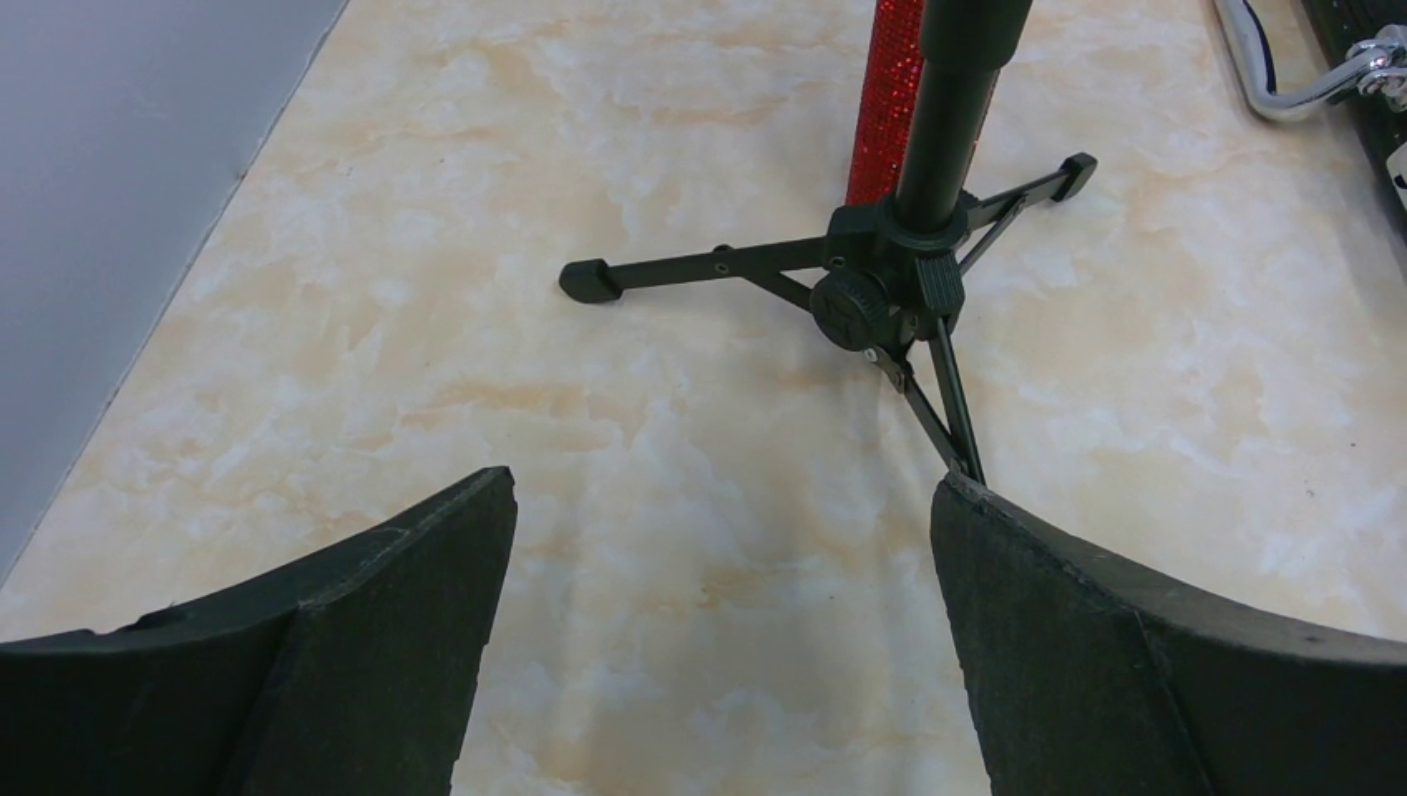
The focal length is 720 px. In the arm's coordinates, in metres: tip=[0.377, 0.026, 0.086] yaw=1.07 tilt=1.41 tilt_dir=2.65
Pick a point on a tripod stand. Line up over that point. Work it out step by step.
Tripod stand: at (886, 297)
Where the gripper would land: (731, 587)
Gap right in the image ≈ 0.044 m
Gap up in the image ≈ 0.056 m
Image right, in the arm's axes = (cos(yaw), sin(yaw)) = (cos(1.07), sin(1.07)) = (0.480, 0.877)
Image up, in the arm's axes = (-sin(yaw), cos(yaw)) = (-0.877, 0.480)
Move = gap right * image right + gap up * image up = 0.044 * (0.480, 0.877) + 0.056 * (-0.877, 0.480) = (-0.028, 0.065) m
New position = tip + move = (0.377, 0.026) + (-0.028, 0.065) = (0.349, 0.091) m
Distance to move = sqrt((-0.028)^2 + 0.065^2) = 0.071 m
Lined up to begin with (within 0.02 m)? 0.071 >= 0.02, so no
